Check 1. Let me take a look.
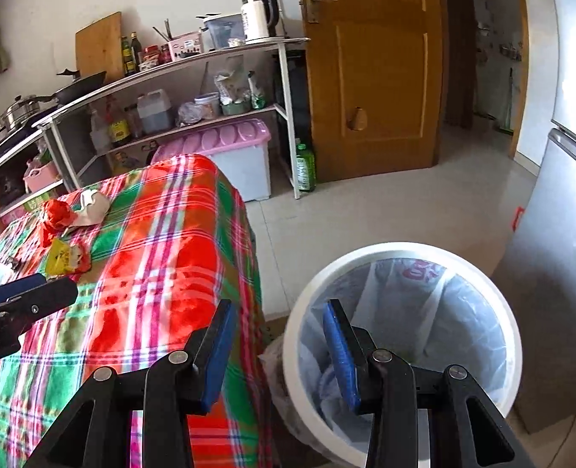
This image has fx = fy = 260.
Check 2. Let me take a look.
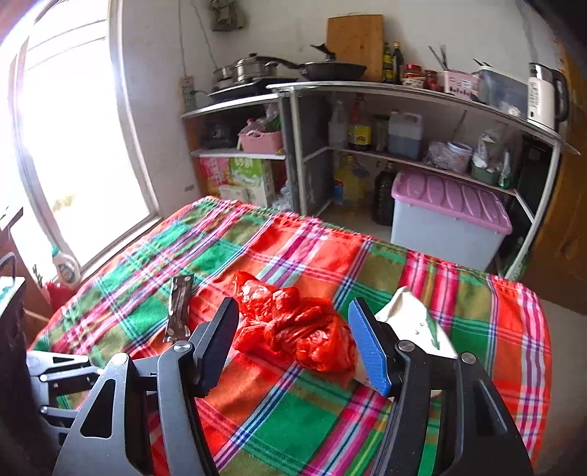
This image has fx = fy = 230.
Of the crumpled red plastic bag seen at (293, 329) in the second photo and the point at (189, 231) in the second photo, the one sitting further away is the point at (189, 231) in the second photo.
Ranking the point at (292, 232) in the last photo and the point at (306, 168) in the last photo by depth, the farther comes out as the point at (306, 168) in the last photo.
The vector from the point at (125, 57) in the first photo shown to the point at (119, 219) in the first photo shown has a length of 118.4 centimeters.
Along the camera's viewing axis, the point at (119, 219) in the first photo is 30.8 centimeters out.
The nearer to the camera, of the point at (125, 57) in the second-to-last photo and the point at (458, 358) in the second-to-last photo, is the point at (458, 358) in the second-to-last photo.
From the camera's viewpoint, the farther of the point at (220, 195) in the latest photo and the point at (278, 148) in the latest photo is the point at (220, 195) in the latest photo.
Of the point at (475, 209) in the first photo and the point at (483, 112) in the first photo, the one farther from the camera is the point at (483, 112) in the first photo.
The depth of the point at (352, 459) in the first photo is 12.9 centimeters.
